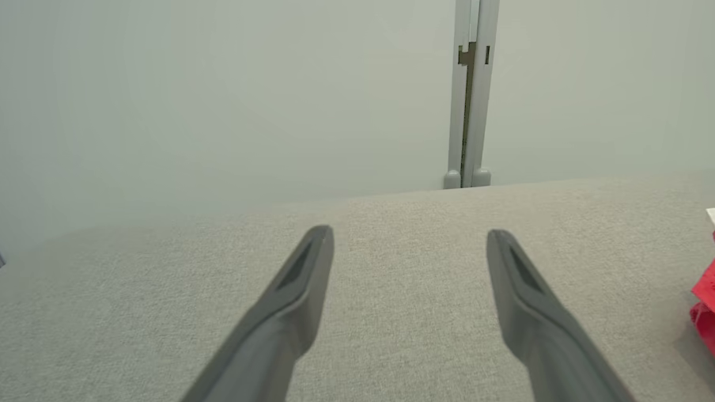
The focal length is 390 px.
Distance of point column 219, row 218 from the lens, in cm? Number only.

44.2

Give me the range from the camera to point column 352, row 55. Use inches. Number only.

29.4

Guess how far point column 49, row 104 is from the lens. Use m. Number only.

0.738

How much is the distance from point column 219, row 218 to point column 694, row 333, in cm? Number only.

44.2

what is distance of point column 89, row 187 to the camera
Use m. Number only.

0.811

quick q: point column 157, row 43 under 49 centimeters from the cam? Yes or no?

No

